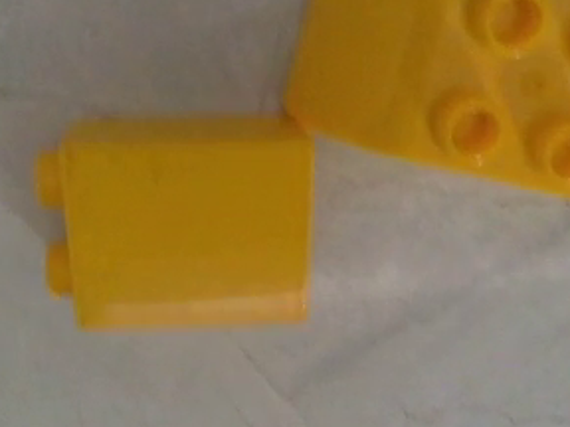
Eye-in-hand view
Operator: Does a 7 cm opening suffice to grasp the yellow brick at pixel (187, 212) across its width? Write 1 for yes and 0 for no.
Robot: 1
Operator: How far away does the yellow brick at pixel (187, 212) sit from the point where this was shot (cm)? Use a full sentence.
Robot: Seen from the camera, the yellow brick at pixel (187, 212) lies at a depth of 12 cm.
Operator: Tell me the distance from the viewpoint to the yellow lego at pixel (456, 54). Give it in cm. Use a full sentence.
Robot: Along the camera's viewing axis, the yellow lego at pixel (456, 54) is 11 cm out.
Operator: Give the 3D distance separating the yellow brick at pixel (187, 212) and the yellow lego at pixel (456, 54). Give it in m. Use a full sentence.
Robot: The distance from the yellow brick at pixel (187, 212) to the yellow lego at pixel (456, 54) is 0.05 m.
